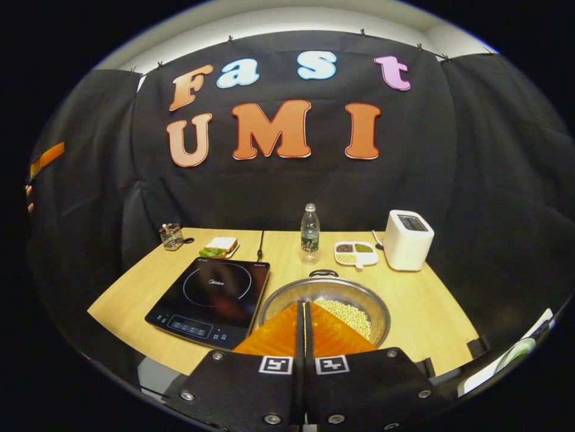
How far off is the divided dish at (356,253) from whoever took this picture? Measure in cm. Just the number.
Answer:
61.4
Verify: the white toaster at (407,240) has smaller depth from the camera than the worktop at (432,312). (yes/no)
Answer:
No
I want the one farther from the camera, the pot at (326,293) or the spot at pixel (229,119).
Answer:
spot at pixel (229,119)
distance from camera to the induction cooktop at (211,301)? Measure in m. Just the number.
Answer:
0.364
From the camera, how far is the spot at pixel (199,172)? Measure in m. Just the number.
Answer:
0.872
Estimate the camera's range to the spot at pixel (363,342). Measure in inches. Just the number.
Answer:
3.0
